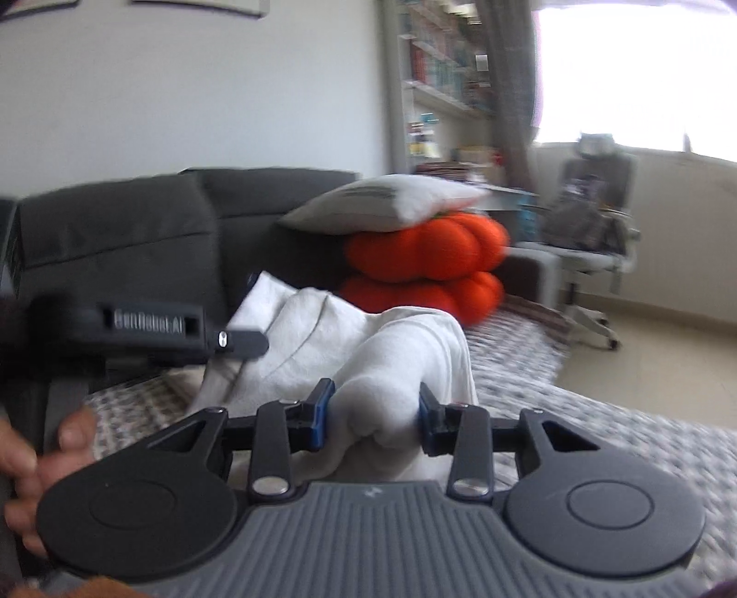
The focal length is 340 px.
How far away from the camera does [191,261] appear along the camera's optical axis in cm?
65.7

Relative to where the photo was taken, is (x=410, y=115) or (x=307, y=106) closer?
(x=307, y=106)

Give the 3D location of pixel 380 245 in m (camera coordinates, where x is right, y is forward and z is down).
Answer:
(0.021, 0.674, -0.119)

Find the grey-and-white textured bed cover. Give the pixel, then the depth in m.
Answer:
[576, 414], 0.349 m

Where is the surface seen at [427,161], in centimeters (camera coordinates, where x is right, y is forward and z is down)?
(26.4, 145.9, -66.0)

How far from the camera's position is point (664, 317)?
1.56 metres

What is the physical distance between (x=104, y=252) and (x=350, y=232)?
1.760 ft

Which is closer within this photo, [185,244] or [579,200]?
[185,244]

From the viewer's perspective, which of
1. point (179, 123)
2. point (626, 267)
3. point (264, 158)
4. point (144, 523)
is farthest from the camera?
point (626, 267)

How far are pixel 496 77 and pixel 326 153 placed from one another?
142.9 centimetres

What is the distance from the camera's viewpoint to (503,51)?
5.344ft

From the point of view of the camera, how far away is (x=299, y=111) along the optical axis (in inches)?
41.71

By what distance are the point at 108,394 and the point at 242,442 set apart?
0.57m

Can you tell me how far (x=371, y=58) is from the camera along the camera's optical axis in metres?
1.25

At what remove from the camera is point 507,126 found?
72.18 inches

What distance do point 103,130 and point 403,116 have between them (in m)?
1.19

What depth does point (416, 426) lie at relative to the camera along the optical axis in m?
0.11

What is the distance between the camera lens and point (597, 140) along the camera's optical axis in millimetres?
1375
